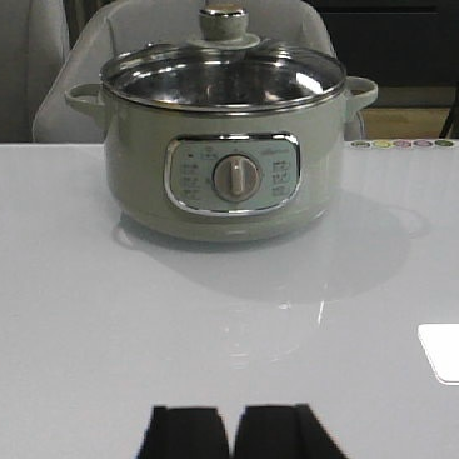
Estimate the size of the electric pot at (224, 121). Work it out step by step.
Actual span ≈ 25.4 cm
Opposite edges: (113, 194), (343, 68)
Span in pixels = √((343 − 113)² + (194 − 68)²) = 262 px
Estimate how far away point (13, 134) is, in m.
1.451
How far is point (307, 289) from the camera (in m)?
0.537
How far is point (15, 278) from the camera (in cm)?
55.5
